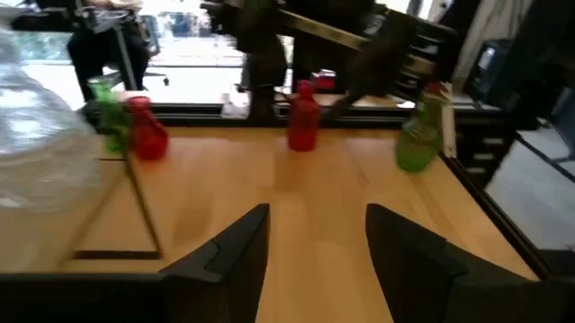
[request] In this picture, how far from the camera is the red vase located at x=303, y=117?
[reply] Estimated at 52.1 centimeters.
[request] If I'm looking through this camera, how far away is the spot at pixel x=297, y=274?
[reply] Maybe 34.7 centimeters.
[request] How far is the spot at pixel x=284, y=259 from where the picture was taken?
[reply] I'd estimate 36.3 centimeters.
